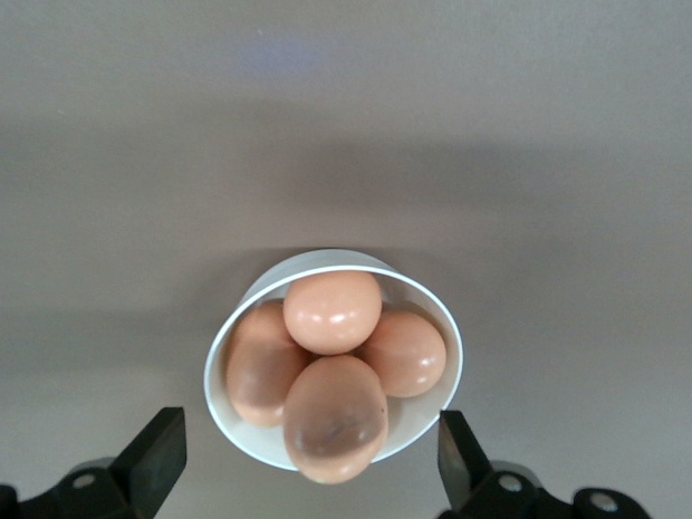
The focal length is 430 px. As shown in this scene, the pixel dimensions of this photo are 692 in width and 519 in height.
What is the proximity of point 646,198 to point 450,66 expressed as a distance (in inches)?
5.43

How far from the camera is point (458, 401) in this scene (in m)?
0.276

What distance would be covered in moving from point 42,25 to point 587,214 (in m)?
0.264

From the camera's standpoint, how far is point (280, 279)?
17.4cm

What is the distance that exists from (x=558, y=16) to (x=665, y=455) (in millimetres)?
340

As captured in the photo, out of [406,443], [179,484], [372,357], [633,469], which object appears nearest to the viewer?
[372,357]

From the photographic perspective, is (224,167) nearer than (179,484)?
Yes

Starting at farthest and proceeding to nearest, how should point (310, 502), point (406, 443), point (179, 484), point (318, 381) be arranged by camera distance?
point (310, 502), point (179, 484), point (406, 443), point (318, 381)

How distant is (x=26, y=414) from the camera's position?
0.752 ft

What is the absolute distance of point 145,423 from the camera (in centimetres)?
24.4

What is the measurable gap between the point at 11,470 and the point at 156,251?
0.164 m

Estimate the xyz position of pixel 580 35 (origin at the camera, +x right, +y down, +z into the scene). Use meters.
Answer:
(0.106, -0.101, 0.194)

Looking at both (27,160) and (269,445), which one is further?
(269,445)

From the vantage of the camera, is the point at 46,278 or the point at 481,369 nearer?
the point at 46,278

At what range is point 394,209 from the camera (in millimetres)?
215

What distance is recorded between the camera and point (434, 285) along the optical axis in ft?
0.777

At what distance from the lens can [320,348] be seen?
0.182 metres

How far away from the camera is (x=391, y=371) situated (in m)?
0.195

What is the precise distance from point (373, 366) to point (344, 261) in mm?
51

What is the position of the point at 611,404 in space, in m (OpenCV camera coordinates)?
(0.187, 0.103, 0.302)

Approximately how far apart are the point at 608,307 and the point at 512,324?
6.3cm

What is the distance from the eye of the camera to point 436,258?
230 mm

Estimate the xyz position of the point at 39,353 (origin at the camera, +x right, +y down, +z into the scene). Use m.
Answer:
(-0.155, 0.048, 0.216)
